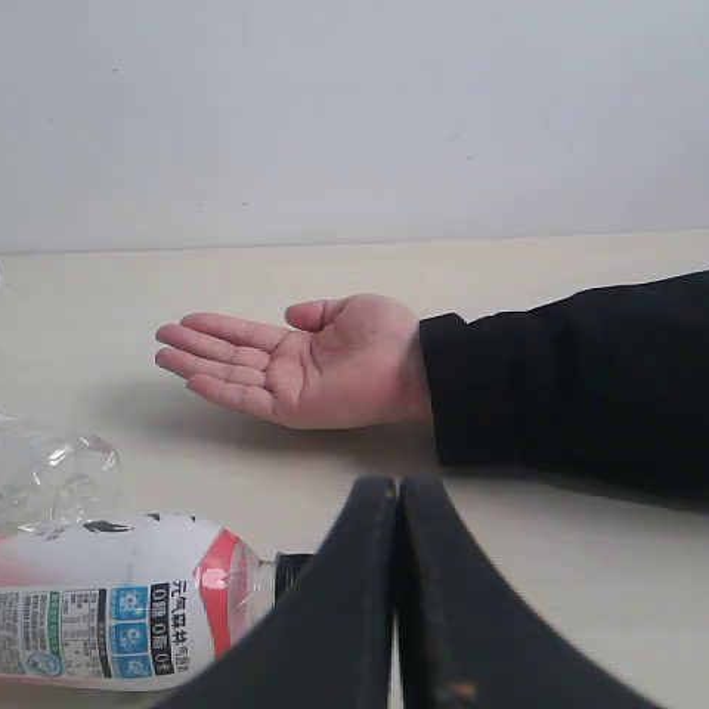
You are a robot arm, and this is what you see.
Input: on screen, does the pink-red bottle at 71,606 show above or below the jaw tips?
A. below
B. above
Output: A. below
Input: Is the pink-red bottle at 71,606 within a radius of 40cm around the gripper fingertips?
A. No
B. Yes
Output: B. Yes
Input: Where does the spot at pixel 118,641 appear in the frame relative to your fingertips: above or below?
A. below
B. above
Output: A. below
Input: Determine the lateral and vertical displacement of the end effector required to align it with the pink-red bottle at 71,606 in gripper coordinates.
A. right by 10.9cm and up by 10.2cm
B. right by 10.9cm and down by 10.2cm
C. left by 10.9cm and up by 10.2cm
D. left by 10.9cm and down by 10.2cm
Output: D. left by 10.9cm and down by 10.2cm
